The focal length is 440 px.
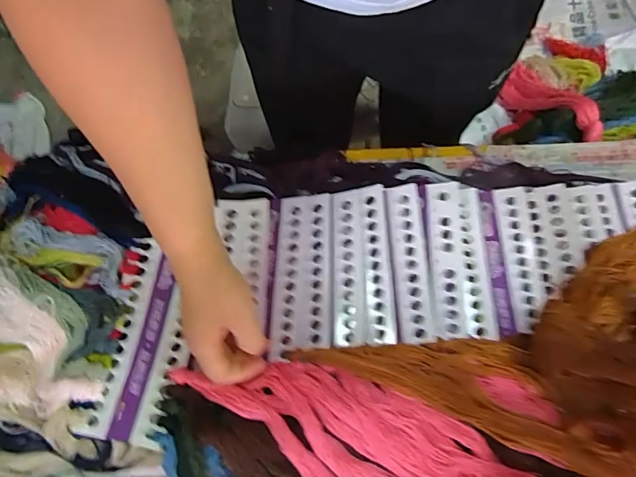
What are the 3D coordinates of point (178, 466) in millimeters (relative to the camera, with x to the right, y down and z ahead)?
(-127, 208, 390)

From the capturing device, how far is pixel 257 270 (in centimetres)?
45.2

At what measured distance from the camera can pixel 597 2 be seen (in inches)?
53.39

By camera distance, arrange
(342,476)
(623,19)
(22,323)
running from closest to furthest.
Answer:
(342,476) < (22,323) < (623,19)

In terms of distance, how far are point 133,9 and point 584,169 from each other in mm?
517

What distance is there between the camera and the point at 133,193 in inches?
13.04

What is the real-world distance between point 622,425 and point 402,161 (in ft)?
1.169

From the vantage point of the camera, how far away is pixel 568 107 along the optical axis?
1101mm

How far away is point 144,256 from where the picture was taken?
1.490ft

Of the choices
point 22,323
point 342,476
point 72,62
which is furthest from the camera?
point 22,323

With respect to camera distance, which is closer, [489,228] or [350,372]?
[350,372]

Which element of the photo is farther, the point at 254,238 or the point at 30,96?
the point at 30,96

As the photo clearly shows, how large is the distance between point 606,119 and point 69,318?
1.279 m

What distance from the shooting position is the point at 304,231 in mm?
457

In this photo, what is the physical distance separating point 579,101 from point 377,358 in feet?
3.312

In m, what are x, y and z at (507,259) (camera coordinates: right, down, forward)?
(0.200, 0.023, 0.467)

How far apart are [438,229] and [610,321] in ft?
0.583

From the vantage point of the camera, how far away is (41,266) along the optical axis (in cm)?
45.9

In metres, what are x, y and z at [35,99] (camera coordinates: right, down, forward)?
(-0.860, -0.420, 1.342)

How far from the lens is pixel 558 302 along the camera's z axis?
16.24 inches

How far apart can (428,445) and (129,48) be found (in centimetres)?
38.1

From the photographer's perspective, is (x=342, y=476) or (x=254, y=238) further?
(x=254, y=238)

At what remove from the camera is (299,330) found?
0.428 meters
